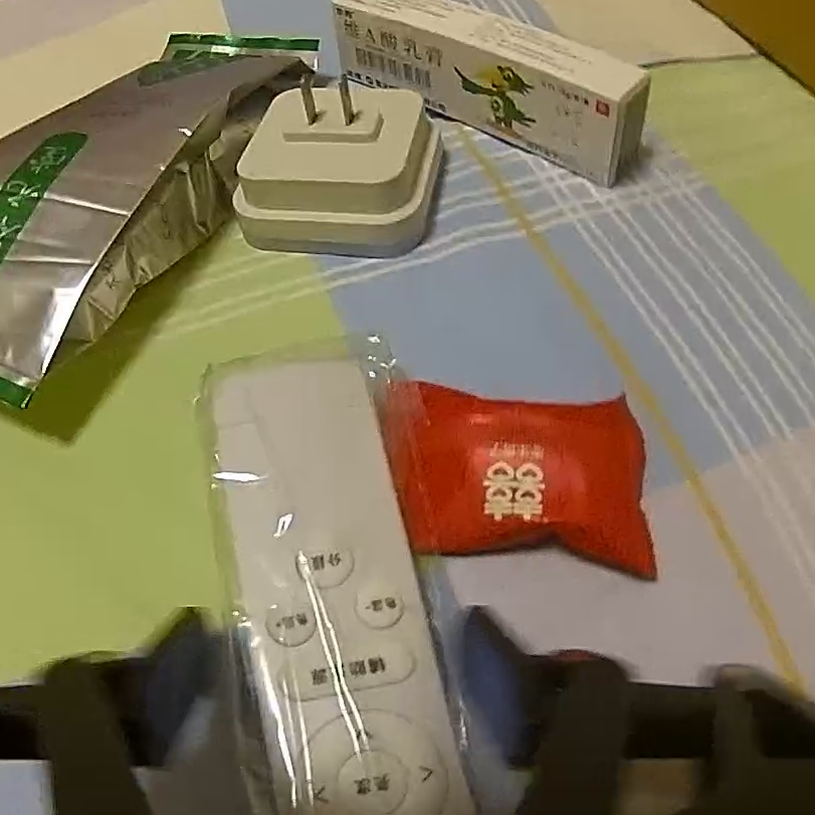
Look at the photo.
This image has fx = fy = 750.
Q: Which would survive longer if the image were gradually cropped from the left: the white remote or the silver foil pouch?
A: the white remote
Q: After a horizontal flip of the picture, would the silver foil pouch sit further to the left or right than the white plug adapter?
A: right
Q: A rope from the camera is just long enough to reach the white remote. Would it reach the white plug adapter too?
A: no
Q: Suppose someone stood far beyond both objects, looking straight back toward the camera. Which would be farther from them, the white remote or the white plug adapter?
A: the white remote
